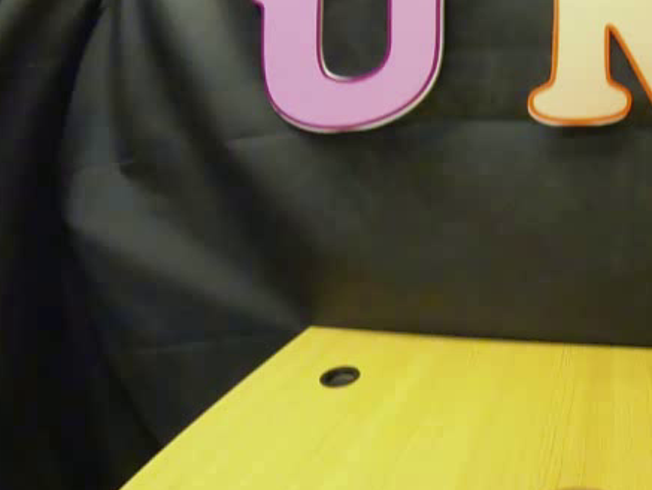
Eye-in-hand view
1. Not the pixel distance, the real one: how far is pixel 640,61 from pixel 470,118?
Roughly 20.4 cm in a straight line.
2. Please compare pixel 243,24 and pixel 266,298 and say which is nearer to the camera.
Pixel 243,24 is the nearer one.
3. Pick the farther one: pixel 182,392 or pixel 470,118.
My answer is pixel 182,392.
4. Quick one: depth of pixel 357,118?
57.2 cm.
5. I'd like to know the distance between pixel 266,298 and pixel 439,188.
Close to 32.9 cm.
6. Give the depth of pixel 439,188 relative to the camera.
Looks like 55.8 cm.
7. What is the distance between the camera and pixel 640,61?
Roughly 40.7 cm from the viewpoint.
